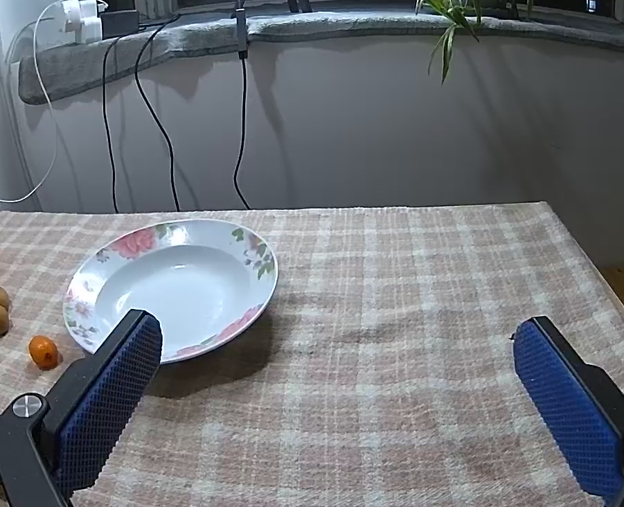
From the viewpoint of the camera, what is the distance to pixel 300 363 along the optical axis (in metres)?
0.289

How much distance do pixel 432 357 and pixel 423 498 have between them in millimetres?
106

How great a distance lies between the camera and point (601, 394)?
70 mm

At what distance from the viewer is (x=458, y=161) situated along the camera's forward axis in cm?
60.2

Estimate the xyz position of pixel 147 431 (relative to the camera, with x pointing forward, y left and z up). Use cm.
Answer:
(24.0, 10.3, -11.4)

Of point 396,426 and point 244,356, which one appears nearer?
point 396,426

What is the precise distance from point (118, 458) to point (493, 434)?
223mm

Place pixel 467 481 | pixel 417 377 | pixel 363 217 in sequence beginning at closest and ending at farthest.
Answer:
pixel 467 481 < pixel 417 377 < pixel 363 217

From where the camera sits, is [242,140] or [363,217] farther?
[242,140]

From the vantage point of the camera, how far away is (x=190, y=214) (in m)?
0.475

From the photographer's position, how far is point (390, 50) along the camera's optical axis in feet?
1.694

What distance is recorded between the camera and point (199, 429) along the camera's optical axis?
0.242 m

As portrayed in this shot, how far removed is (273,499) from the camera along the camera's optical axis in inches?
8.03

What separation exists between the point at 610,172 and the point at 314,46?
531 millimetres

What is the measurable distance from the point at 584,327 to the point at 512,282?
78 millimetres

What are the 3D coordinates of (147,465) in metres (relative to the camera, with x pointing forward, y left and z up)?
(0.219, 0.097, -0.129)

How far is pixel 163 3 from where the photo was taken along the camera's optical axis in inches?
44.00

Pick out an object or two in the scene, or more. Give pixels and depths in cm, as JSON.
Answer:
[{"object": "windowsill", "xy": [539, 25], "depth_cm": 47.1}]
